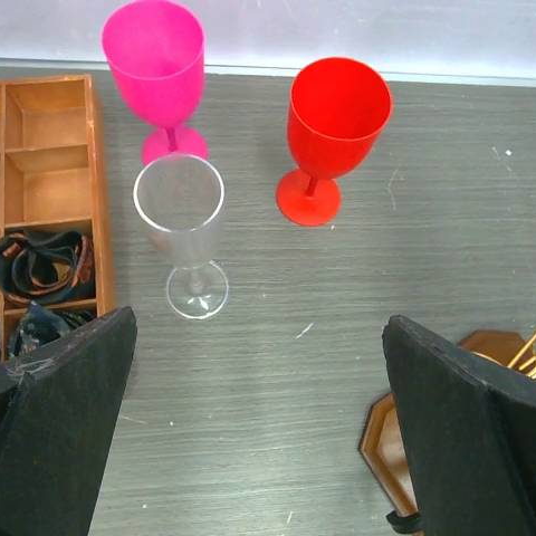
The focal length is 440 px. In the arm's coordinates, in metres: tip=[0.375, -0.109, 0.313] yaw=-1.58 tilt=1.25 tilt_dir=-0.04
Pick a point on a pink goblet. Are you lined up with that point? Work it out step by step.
Pink goblet: pixel (154, 38)
Where the gripper would land if it went straight down: (232, 395)
Gap right in the picture ≈ -0.084 m
Gap up in the picture ≈ 0.297 m
Picture right, in the arm's axes = (cos(yaw), sin(yaw)) = (cos(-1.58), sin(-1.58)) = (-0.009, -1.000)
Picture up, in the arm's axes = (-sin(yaw), cos(yaw)) = (1.000, -0.009)
Move = gap right × picture right + gap up × picture up = -0.084 × (-0.009, -1.000) + 0.297 × (1.000, -0.009) = (0.298, 0.081) m
New position = tip + move = (0.375, -0.109) + (0.298, 0.081) = (0.673, -0.028) m
Distance to move = √(0.298² + 0.081²) = 0.309 m
Lined up (within 0.02 m)? 0.309 ≥ 0.02, so no
